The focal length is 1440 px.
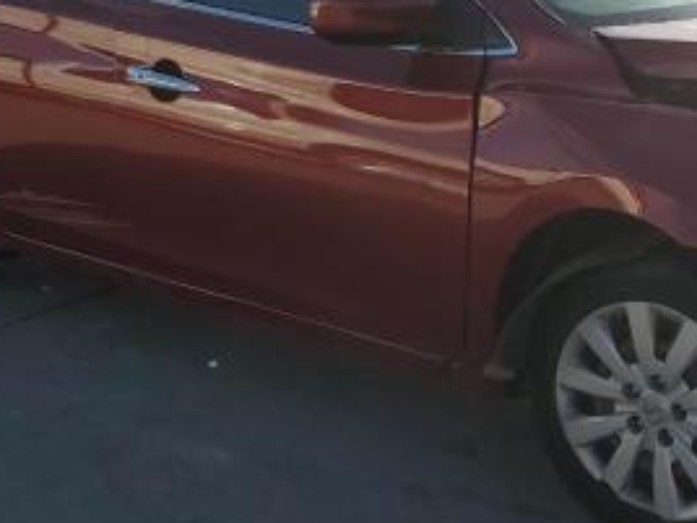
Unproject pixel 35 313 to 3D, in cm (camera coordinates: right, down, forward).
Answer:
(-103, 17, 493)

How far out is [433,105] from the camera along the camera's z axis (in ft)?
11.2

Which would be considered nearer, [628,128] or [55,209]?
[628,128]

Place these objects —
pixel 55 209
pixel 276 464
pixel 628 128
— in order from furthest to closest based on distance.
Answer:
pixel 55 209 → pixel 276 464 → pixel 628 128

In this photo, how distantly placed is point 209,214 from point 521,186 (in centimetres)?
105

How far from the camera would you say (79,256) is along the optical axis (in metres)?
4.49

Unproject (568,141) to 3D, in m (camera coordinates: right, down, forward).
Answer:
(0.49, -0.27, 3.18)

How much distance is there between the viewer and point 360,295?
3.68 meters

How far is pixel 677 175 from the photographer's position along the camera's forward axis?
2998mm

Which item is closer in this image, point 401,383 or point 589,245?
point 589,245

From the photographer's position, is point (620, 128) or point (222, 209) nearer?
point (620, 128)

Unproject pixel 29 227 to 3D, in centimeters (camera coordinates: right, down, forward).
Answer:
(-99, -11, 463)

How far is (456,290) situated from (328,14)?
0.72 metres

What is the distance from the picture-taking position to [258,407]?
13.6 feet

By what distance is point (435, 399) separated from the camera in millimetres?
4158

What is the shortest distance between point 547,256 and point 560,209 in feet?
0.64

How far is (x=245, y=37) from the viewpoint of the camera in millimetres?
3794

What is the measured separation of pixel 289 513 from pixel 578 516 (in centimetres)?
70

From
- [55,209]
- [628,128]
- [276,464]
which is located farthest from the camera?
[55,209]

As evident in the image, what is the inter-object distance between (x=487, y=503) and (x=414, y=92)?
3.34 ft

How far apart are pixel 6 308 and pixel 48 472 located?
4.24ft

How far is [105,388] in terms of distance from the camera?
4.31 meters
